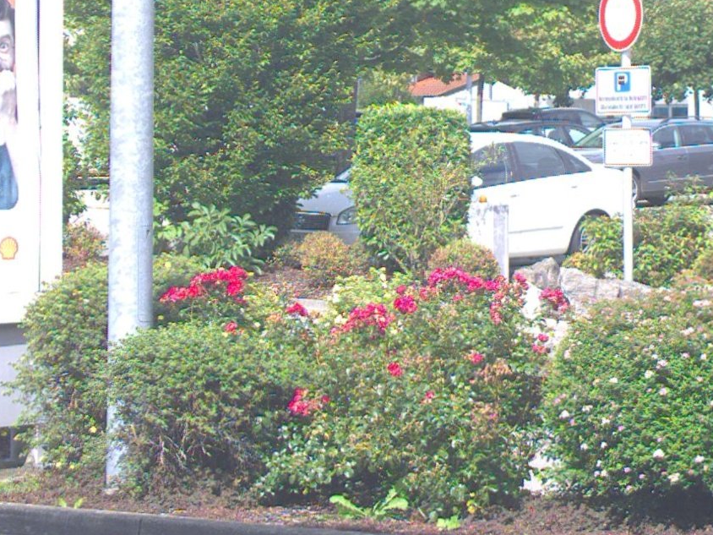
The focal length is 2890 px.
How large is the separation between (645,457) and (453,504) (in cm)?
84

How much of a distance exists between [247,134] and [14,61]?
13.2 m

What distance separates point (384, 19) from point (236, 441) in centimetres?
1598

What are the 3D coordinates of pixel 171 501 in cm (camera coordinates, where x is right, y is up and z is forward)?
(-74, -93, 1167)

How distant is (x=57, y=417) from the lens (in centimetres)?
1385

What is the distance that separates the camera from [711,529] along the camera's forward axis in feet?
34.8

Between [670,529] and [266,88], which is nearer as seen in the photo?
[670,529]

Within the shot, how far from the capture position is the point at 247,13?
2630 centimetres

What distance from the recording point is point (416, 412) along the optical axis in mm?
10954

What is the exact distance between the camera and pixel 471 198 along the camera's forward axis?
2484 cm

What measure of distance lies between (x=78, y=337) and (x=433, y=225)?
12.5 m

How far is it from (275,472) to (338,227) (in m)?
16.7

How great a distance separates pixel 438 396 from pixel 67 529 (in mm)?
1534

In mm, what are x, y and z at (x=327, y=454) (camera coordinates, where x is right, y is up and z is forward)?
(-118, -751, 11759)

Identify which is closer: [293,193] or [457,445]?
[457,445]

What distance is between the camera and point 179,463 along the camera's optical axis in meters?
11.7

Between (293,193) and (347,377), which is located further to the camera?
(293,193)

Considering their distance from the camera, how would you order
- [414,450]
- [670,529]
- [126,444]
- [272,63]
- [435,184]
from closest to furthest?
[670,529] < [414,450] < [126,444] < [435,184] < [272,63]

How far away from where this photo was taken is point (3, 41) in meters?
13.6

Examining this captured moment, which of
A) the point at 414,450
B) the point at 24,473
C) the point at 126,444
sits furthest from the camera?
the point at 24,473

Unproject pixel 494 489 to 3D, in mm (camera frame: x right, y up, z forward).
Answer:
(513, -819, 10796)

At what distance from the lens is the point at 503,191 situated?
29275 mm

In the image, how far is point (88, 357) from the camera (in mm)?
12676
